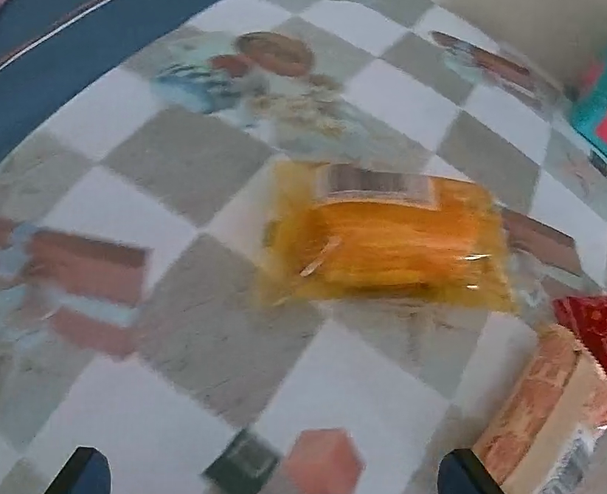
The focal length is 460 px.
The depth of the spot at [143, 311] is 173 mm.
The distance between the lens and the spot at [126, 484] is 139 mm.
The range from the camera to the yellow packet at [383, 242] is 165 mm.
The spot at [19, 74] appears at a camera distance of 230 mm.
Measured from the camera, the farther of the spot at [566, 255] and the orange packet at [546, 421] is the spot at [566, 255].
